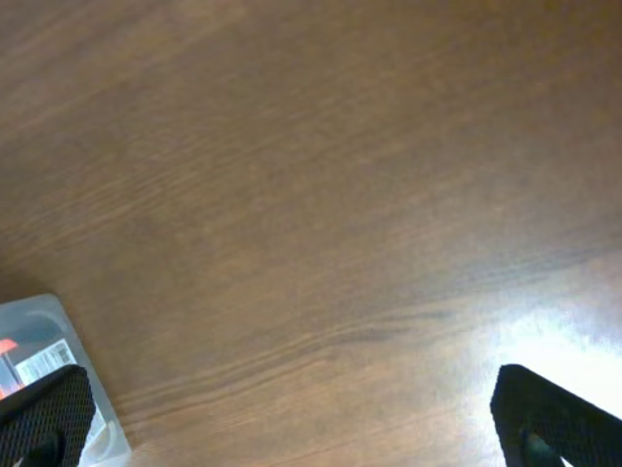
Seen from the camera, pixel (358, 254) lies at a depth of 33 cm.
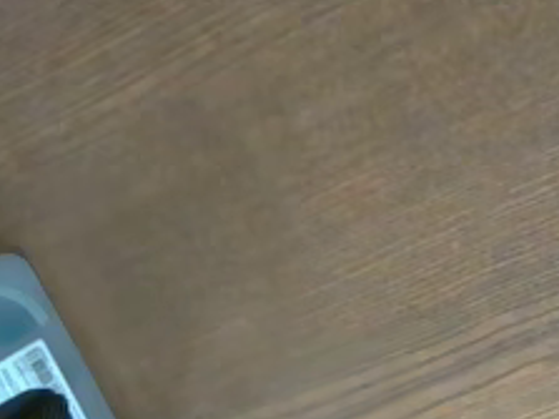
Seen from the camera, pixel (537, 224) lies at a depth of 32 cm.
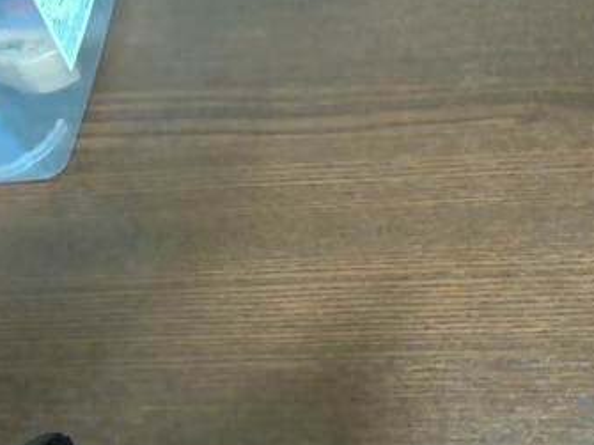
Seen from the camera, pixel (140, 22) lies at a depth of 30 cm.
